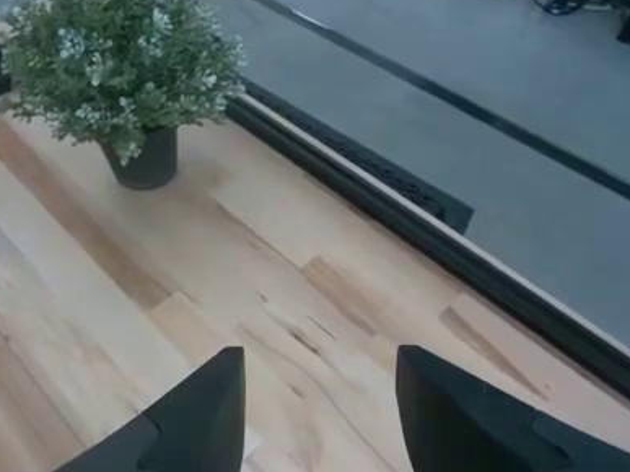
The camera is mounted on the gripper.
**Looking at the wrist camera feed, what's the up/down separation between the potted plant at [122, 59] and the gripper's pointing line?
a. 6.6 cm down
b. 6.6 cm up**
b

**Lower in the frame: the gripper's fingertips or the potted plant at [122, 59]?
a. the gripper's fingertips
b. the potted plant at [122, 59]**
a

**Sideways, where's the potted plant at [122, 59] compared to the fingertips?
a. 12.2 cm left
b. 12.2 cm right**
a

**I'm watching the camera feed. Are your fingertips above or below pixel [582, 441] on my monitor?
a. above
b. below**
a

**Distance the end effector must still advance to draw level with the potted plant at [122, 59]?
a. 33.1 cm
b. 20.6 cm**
a

